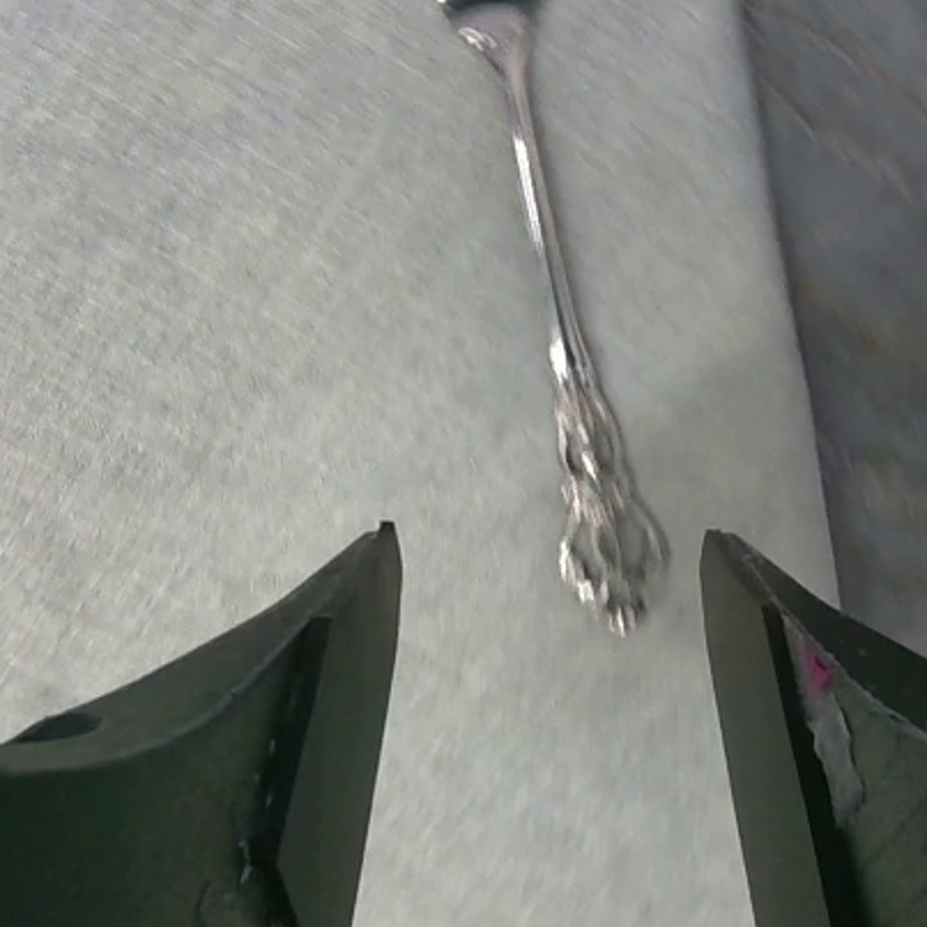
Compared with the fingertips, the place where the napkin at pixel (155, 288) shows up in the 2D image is higher.
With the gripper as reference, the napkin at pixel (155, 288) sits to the left.
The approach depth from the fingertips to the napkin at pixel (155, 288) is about 0.085 m.
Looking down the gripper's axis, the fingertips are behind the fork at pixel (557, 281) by 0.079 m.
